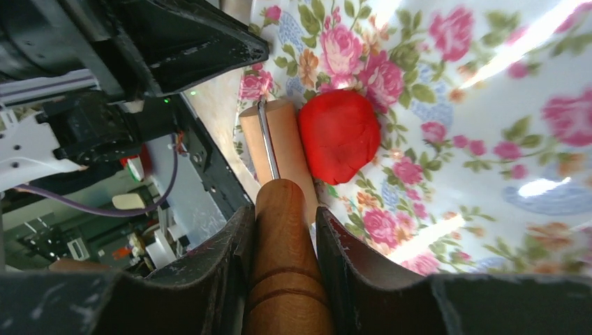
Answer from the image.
1. Between the point at x=514, y=130 and the point at x=41, y=239, which is further from where the shot was taken?
a: the point at x=41, y=239
b: the point at x=514, y=130
a: the point at x=41, y=239
2. Determine the distance from the point at x=514, y=130 to the point at x=186, y=237.
a: 172.6 centimeters
b: 360.4 centimeters
c: 39.6 centimeters
d: 82.7 centimeters
d: 82.7 centimeters
3. depth of the point at x=491, y=197
a: 50.0 centimeters
b: 13.7 centimeters
c: 32.5 centimeters
d: 21.1 centimeters
b: 13.7 centimeters
4. depth of the point at x=186, y=237
a: 82.1 centimeters
b: 46.2 centimeters
c: 26.1 centimeters
d: 14.7 centimeters
a: 82.1 centimeters
5. Which one's nearer, the point at x=241, y=259 or the point at x=334, y=62?
a: the point at x=334, y=62
b: the point at x=241, y=259
b: the point at x=241, y=259
6. Please report the distance between the lens and the point at x=301, y=112.
a: 11.3 centimeters
b: 20.5 centimeters
b: 20.5 centimeters
7. Please determine how far apart the point at x=301, y=112 and the point at x=334, y=62 are.
a: 6.4 centimeters
b: 4.2 centimeters
b: 4.2 centimeters
8. Q: distance between the point at x=241, y=259 and the point at x=41, y=239?
a: 936.3 centimeters
b: 266.2 centimeters
c: 499.3 centimeters
c: 499.3 centimeters
